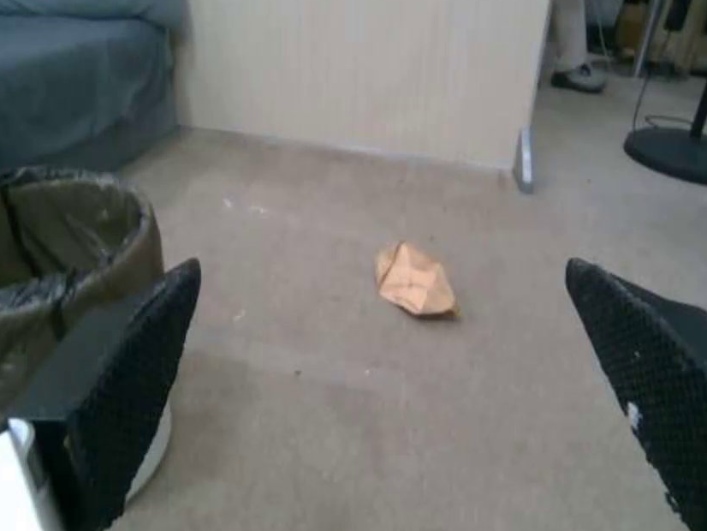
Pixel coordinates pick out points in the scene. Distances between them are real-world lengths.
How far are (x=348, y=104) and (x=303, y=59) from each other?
0.626ft

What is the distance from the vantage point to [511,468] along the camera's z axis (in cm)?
57.5

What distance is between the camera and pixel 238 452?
57.3 centimetres

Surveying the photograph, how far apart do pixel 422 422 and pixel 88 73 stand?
1.087 metres

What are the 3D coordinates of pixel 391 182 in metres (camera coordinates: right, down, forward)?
(0.118, -0.193, 1.311)

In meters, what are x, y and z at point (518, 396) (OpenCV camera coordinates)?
(0.263, 0.158, 0.673)

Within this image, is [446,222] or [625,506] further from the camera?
[446,222]

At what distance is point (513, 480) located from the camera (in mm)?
561

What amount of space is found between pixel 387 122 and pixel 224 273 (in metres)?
0.788

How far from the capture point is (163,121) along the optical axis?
1496mm

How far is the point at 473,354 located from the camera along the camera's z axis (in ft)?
2.439

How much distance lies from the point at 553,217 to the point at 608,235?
137 mm

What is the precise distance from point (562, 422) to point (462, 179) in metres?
0.806

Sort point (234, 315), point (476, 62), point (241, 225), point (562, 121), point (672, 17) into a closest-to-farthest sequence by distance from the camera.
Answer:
1. point (234, 315)
2. point (241, 225)
3. point (476, 62)
4. point (562, 121)
5. point (672, 17)

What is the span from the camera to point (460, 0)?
4.155 feet

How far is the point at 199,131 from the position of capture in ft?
5.091

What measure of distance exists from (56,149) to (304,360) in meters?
0.803

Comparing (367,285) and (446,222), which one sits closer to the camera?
(367,285)

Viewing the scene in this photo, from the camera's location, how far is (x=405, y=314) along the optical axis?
819mm

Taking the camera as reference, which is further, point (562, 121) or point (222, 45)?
point (562, 121)

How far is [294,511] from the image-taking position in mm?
515

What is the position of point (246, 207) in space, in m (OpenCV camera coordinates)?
(-0.288, -0.117, 1.132)

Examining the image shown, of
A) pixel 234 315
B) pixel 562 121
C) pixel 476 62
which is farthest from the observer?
pixel 562 121
